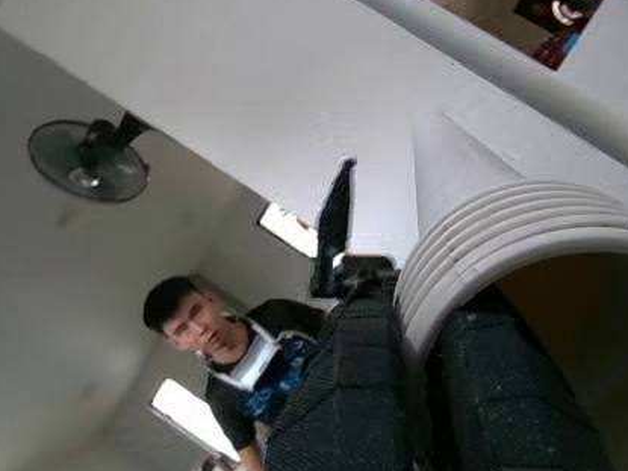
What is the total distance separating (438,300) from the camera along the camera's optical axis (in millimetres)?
77

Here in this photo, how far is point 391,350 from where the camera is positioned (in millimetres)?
72

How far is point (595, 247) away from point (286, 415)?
4.2 centimetres

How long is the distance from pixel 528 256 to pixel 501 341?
1.2 cm

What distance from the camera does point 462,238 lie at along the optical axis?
84 mm

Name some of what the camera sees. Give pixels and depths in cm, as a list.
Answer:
- person (236, 353): 140.3 cm

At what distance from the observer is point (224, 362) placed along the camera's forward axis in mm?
1409

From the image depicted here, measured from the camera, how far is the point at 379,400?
0.065 meters

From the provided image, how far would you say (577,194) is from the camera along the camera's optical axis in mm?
85

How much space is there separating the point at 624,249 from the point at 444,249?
23 mm

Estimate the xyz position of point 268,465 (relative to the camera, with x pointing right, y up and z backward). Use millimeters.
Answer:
(-5, -25, -66)

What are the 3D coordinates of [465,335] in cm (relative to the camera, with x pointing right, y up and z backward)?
(1.8, -1.2, -7.1)

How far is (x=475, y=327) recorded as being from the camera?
7.1 centimetres

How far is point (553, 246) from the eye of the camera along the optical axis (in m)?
0.072

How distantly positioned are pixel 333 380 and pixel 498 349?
0.062 feet
